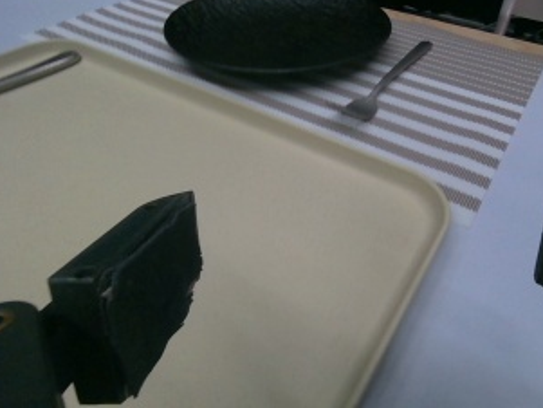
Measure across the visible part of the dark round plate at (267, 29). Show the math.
Real size ≈ 20.2 cm
Opposite edges: (165, 36), (388, 22)
Apparent size = √((388 − 165)² + (36 − 22)²) = 223 px
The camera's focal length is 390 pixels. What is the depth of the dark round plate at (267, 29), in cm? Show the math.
Distance from the camera = focal length × real size / apparent size = 390 × 20.2 / 223 = 35.3 cm
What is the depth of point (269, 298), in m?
0.181
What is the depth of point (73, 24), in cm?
40.5
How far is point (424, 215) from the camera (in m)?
0.218
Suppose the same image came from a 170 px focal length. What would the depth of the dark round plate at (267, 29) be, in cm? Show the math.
Distance from the camera = focal length × real size / apparent size = 170 × 20.2 / 223 = 15.4 cm
